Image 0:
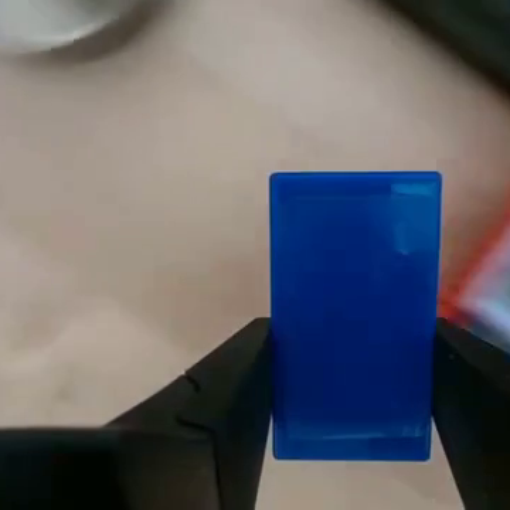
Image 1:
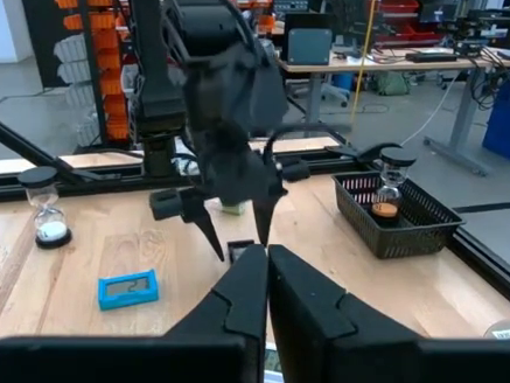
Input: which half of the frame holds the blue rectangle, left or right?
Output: left
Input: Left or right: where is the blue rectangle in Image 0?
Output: right
